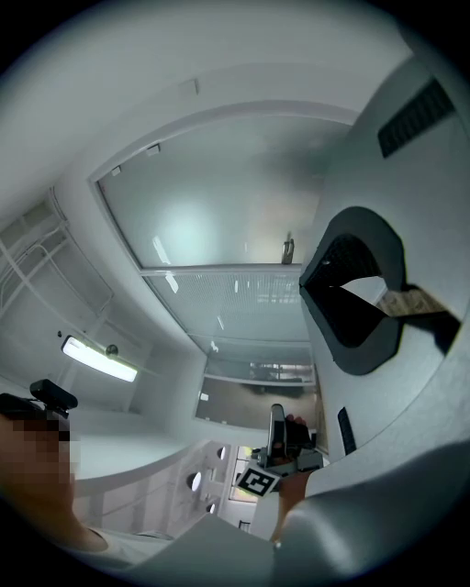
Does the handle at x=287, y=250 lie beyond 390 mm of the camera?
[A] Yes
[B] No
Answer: A
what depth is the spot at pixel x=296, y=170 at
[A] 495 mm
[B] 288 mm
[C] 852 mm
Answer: A
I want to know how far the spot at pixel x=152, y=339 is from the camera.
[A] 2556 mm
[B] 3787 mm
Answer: A
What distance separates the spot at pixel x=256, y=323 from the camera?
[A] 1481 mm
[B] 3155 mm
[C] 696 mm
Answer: A
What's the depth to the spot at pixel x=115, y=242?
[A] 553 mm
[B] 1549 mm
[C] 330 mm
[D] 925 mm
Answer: D
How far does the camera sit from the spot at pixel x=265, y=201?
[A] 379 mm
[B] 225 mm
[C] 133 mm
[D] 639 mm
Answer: D
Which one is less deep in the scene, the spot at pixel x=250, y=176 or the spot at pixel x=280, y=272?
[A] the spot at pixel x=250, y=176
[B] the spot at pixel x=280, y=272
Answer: A
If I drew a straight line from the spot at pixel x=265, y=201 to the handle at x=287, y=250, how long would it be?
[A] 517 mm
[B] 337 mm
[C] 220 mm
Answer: B
